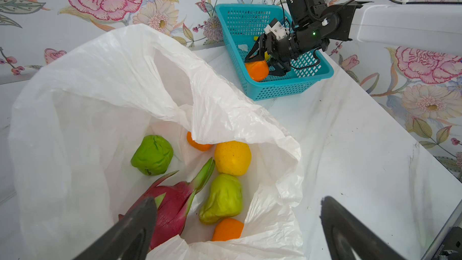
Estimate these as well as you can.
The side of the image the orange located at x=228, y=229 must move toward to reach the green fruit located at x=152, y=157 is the left.
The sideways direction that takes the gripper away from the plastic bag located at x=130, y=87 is right.
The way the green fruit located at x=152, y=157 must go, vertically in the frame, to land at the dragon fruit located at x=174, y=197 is down.
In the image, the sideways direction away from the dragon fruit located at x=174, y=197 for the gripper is right.
